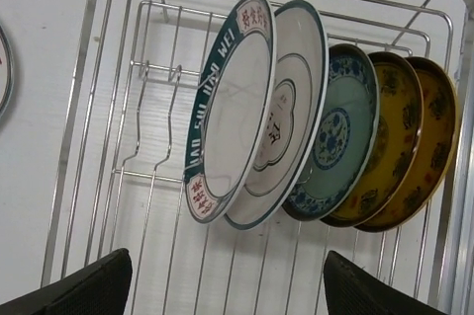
How far is it, along the gripper's heading, from the fingertips to the grey-motif plate at column 287, row 121?
1: 86 mm 2: 158 mm
2
Determine whether the gripper is lined up with the teal plate at column 341, row 131 to a tolerance of 50 mm.
1: Yes 2: No
2
does the gripper need to shift left to line up with the grey-motif plate at column 287, row 121
1: No 2: Yes
1
Along the direction of approach, how far does the dark-rimmed plate at column 228, row 112 lie ahead of the tips?
1: 106 mm 2: 207 mm
2
How far forward of the tool tip is the teal plate at column 341, row 131, along the tool axis?
1: 114 mm 2: 275 mm 3: 73 mm 4: 177 mm
4
Sighting down the gripper, is the dark-rimmed plate at column 228, row 112 within 50 mm of that line?
1: Yes 2: No
2
